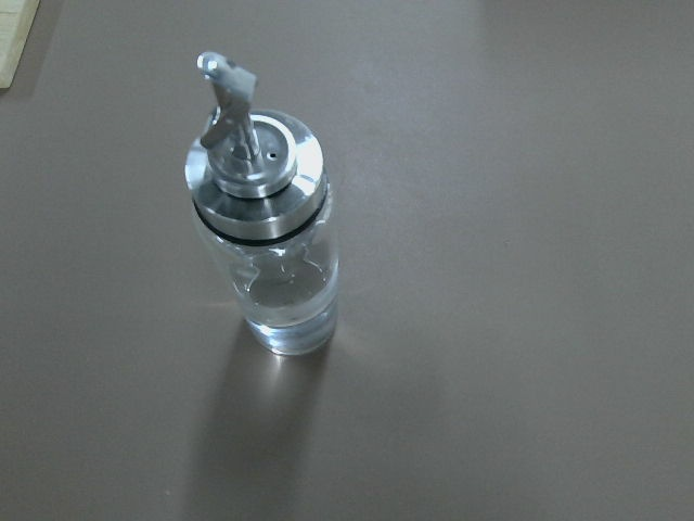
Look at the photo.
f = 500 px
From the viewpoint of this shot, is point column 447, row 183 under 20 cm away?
no
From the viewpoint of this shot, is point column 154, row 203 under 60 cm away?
yes
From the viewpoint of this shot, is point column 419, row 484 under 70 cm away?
yes
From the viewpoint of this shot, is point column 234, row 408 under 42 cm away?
yes
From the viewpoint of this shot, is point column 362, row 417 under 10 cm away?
no
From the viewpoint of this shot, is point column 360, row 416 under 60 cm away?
yes
